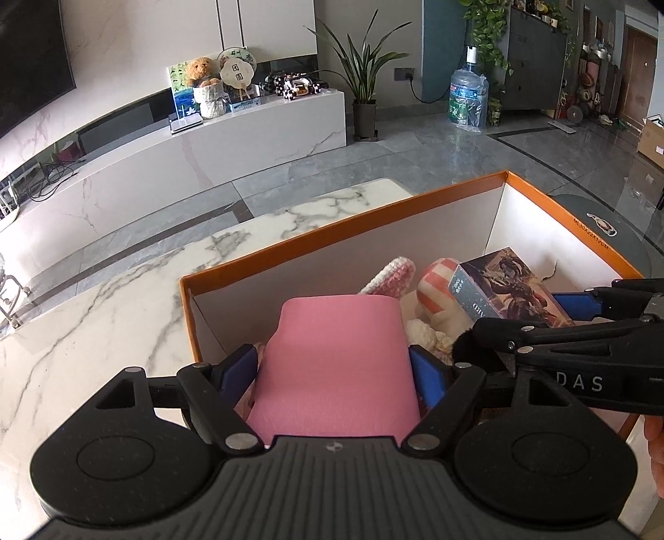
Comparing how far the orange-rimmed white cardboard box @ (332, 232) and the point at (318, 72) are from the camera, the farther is the point at (318, 72).
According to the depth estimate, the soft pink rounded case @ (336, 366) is 5 inches from the camera.
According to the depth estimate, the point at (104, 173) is 37 inches from the camera.
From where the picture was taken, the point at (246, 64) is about 44 inches away.
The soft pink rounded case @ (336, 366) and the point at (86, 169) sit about 58 inches from each other.
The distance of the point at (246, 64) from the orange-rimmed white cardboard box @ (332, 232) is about 54 inches.
